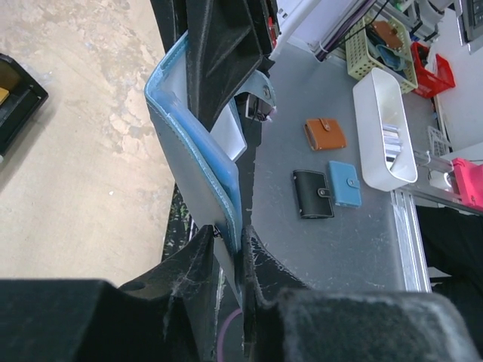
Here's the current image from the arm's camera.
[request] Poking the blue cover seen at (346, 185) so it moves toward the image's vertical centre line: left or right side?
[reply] Right.
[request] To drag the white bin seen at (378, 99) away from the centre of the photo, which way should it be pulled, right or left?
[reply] Right.
